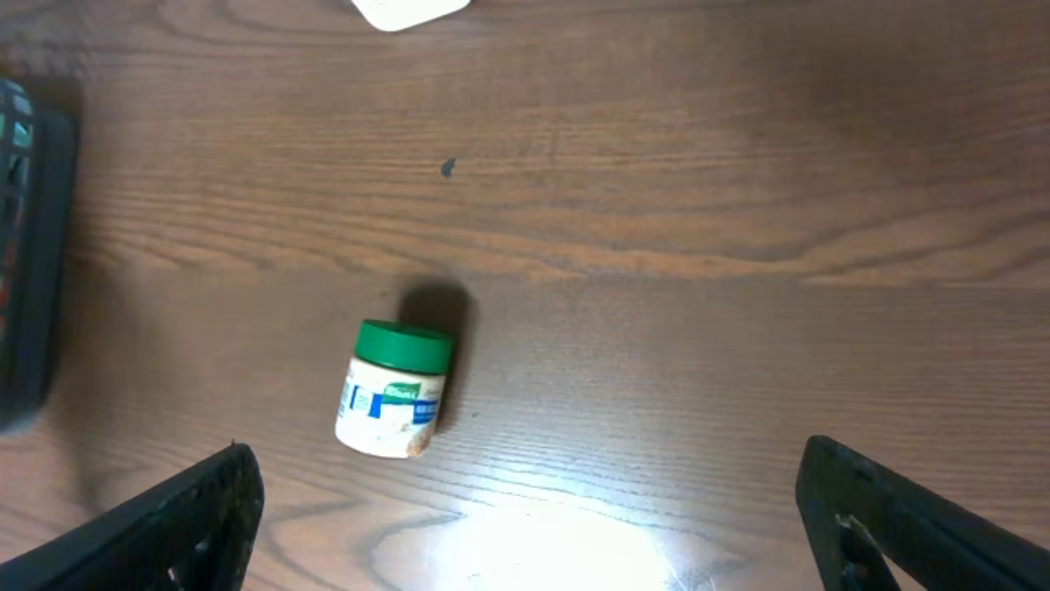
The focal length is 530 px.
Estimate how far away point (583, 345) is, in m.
0.379
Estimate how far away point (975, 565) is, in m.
0.060
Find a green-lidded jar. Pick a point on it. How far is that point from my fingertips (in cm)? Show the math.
Where the fingertips would meet: at (518, 489), depth: about 9.5 cm
Green-lidded jar: at (402, 353), depth: about 35.0 cm
Ahead = object depth - fingertip depth = 35.0 - 9.5 = 25.5 cm
Right of the fingertips: about -7.7 cm
Down from the fingertips: about 0.5 cm
Total distance = sqrt(ahead^2 + right^2 + down^2) = sqrt(25.5^2 + (-7.7)^2 + 0.5^2) = 26.6 cm
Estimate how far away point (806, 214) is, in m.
0.344
